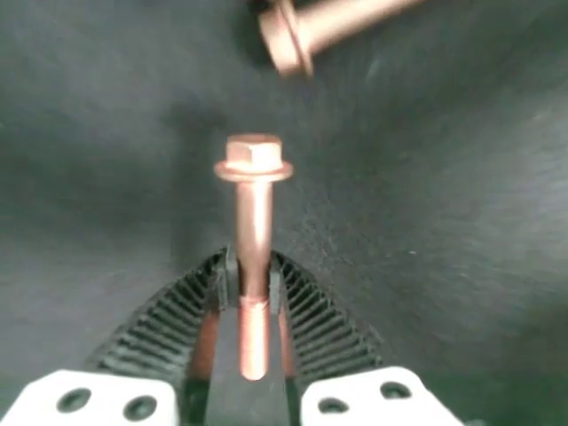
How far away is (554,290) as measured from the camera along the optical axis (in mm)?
152

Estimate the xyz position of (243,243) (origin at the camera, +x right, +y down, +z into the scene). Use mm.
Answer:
(-10, 11, 120)

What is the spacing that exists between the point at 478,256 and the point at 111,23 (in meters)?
0.146

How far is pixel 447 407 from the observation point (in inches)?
6.95

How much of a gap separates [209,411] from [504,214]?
5.76 inches

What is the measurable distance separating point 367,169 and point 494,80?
0.046 m

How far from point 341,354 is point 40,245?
4.78 inches

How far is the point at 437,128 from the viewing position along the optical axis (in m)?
0.130

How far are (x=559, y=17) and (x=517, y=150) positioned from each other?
4.0 centimetres

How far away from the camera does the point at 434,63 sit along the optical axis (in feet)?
0.403

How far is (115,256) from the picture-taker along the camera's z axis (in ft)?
0.496

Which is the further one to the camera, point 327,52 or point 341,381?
point 327,52

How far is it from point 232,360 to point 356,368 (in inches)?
3.86

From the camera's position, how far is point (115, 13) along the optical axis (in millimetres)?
122

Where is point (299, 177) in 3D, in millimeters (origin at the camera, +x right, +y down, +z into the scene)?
(8, -10, 138)

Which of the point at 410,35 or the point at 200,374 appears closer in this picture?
the point at 200,374

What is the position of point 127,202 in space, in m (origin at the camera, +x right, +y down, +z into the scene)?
(-0.053, -0.002, 0.143)

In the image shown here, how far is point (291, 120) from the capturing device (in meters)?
0.131

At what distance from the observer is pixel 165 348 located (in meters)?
0.085

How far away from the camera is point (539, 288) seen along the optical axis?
0.152 meters

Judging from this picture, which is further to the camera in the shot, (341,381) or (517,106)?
(517,106)
